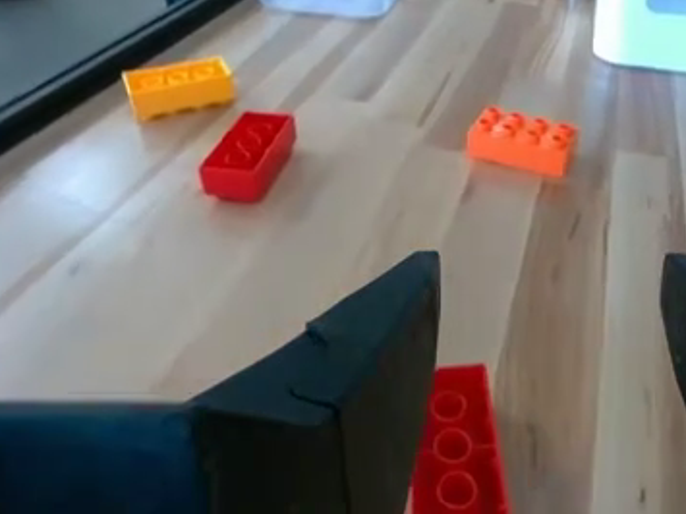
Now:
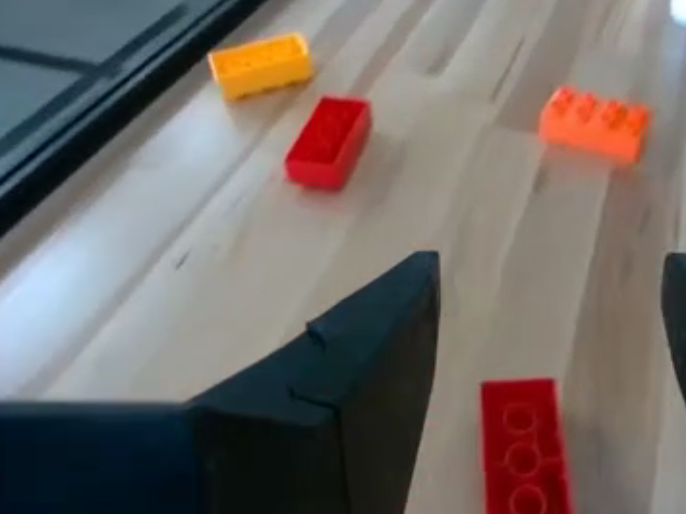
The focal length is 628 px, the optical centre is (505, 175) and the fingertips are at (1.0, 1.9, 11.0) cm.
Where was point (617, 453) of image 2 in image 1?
[552, 444]
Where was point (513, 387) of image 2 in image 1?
[441, 372]
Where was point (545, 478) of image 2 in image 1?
[477, 464]
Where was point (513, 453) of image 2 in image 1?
[441, 439]
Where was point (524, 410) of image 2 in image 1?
[454, 397]
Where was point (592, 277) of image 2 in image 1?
[523, 277]
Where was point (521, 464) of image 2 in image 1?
[450, 451]
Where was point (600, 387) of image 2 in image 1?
[533, 378]
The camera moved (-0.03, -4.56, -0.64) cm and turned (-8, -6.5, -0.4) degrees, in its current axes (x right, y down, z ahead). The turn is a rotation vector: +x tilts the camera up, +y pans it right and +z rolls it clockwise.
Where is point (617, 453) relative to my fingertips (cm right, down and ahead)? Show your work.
Same point in image 1: (552, 444)
Lens distortion: small
Corrected for the turn = (552, 444) rotated by (8, 6.5, 0.4) degrees = (619, 349)
Disparity in y = 349 - 453 = -104 px
Pixels from centre = 349 - 175 = 174 px
Depth = (focal length * move down - pixels from centre * move ahead) / disparity = (628 * (-4.56) - 174 * (-0.64)) / (-104) = (-2863.68 - (-111.36)) / (-104) = -2752.32 / (-104) = 26.5 cm
Right of the camera = (x - centre x) * depth / focal length = (617 - 505) * 26.5 / 628 = 4.7 cm
Down from the camera = (y - centre y) * depth / focal length = (453 - 175) * 26.5 / 628 = 11.7 cm
Offset = (right, down, depth) - fingertips = (4.7, 11.7, 26.5) - (1.0, 1.9, 11.0) = (3.7, 9.8, 15.5) cm
Between the fingers? no
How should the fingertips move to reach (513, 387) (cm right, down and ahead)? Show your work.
Same point in image 1: (441, 372)
Lens distortion: small
Corrected for the turn = (441, 372) rotated by (8, 6.5, 0.4) degrees = (512, 278)
Disparity in y = 278 - 387 = -109 px
Pixels from centre = 278 - 175 = 103 px
Depth = (focal length * move down - pixels from centre * move ahead) / disparity = (628 * (-4.56) - 103 * (-0.64)) / (-109) = (-2863.68 - (-65.92)) / (-109) = -2797.76 / (-109) = 25.7 cm
Right of the camera = (x - centre x) * depth / focal length = (513 - 505) * 25.7 / 628 = 0.3 cm
Down from the camera = (y - centre y) * depth / focal length = (387 - 175) * 25.7 / 628 = 8.7 cm
Offset = (right, down, depth) - fingertips = (0.3, 8.7, 25.7) - (1.0, 1.9, 11.0) = (-0.7, 6.8, 14.7) cm
Between the fingers? no
